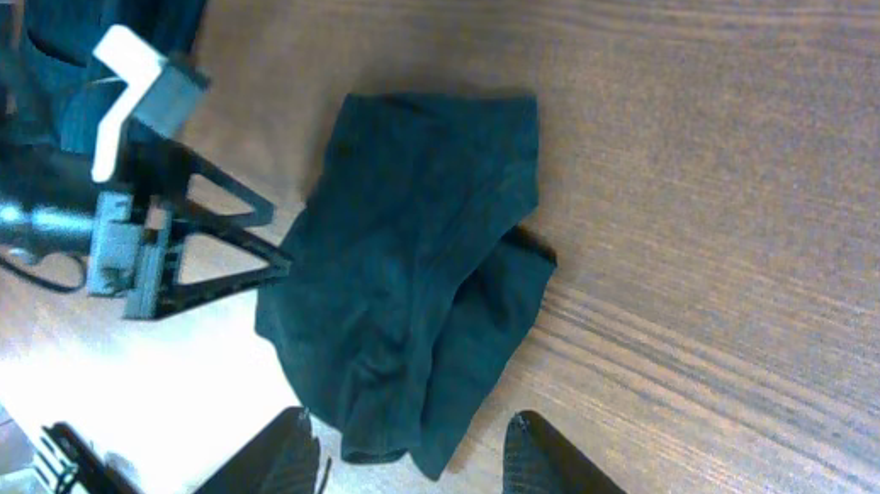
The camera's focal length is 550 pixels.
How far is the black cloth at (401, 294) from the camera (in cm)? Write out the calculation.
Physical size ≈ 21.6 cm
Edge pixels: (341, 432), (487, 101)
Size in pixels = sqrt((487 - 341)^2 + (432 - 101)^2) = 362 px
Distance = focal length * physical size / size in pixels = 550 * 21.6 / 362 = 32.8 cm
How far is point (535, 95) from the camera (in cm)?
30.8
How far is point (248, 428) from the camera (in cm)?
44.2
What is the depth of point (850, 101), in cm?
22.7
